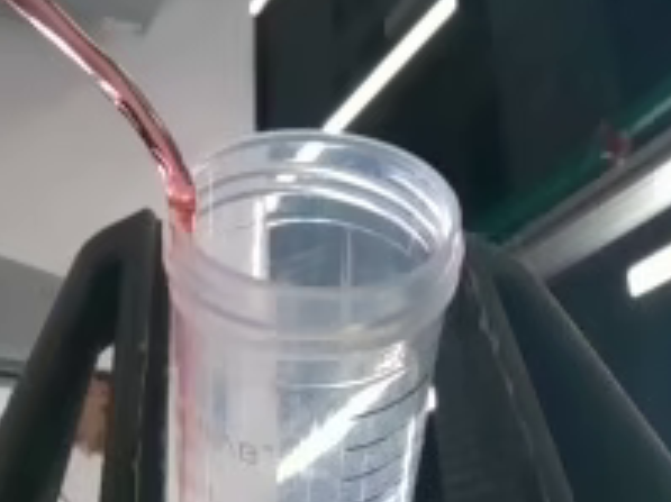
<question>Is it the case that the spot at column 608, row 170 lies farther from the camera than the spot at column 436, row 21? Yes or no?</question>
<answer>No.</answer>
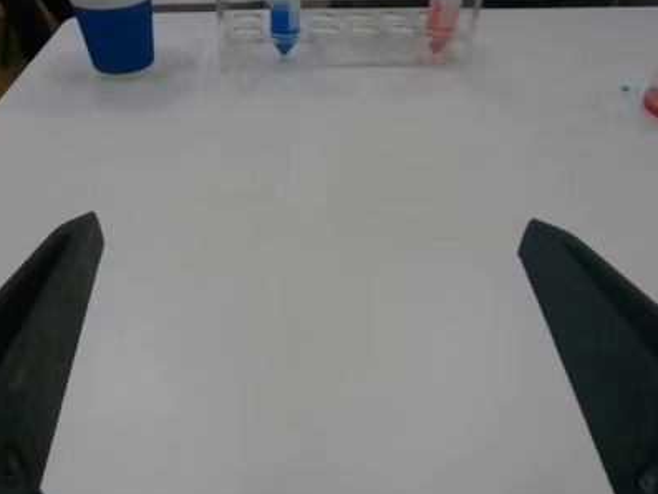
<question>Is it the case that the spot at column 633, row 367 lies farther from the camera than the spot at column 574, row 116? Yes or no?</question>
<answer>No.</answer>
